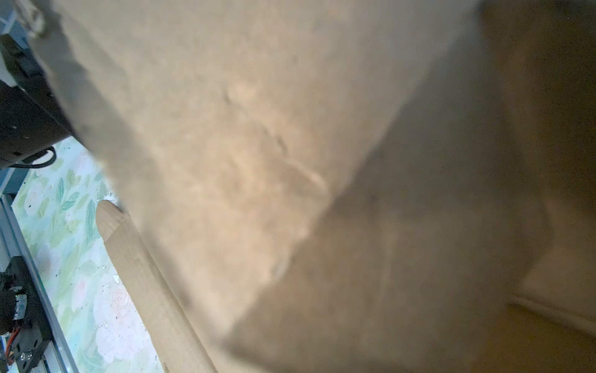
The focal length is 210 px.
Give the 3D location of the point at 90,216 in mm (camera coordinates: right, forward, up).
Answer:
(-338, 332, -31)

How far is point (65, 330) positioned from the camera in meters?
0.30

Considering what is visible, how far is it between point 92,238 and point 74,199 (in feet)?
0.32

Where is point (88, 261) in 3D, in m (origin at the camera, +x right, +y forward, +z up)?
(-0.321, 0.313, -0.092)

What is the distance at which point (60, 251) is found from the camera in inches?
13.63

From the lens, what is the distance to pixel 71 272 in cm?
32.4

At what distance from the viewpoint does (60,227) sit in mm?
359

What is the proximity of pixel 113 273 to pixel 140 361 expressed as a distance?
11.6cm

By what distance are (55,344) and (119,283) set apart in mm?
154

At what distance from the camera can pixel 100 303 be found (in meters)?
0.28

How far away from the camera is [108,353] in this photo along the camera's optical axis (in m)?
0.26

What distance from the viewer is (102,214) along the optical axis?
320 millimetres

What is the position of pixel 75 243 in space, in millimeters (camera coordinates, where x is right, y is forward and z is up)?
(-363, 334, -71)

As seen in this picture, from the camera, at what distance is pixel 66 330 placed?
11.91 inches

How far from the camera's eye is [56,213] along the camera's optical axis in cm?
37.3
